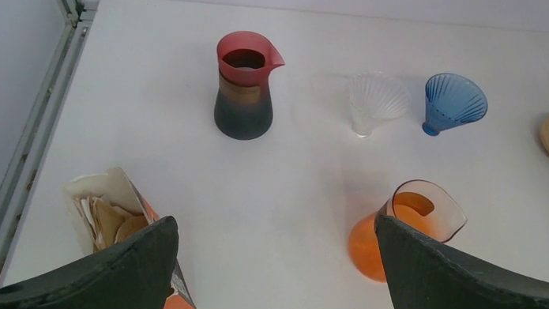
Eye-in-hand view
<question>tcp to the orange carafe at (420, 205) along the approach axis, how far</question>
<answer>About 14.2 cm along the axis.</answer>
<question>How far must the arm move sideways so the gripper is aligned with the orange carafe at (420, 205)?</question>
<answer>Just about 15.9 cm to the right.</answer>
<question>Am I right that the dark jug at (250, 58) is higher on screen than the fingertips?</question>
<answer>Yes.</answer>
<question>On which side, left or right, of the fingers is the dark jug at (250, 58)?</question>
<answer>Left.</answer>
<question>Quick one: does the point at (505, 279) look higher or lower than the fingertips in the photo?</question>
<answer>The point at (505, 279) is lower in the photo.</answer>
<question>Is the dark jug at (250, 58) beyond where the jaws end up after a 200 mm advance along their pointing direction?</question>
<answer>yes</answer>
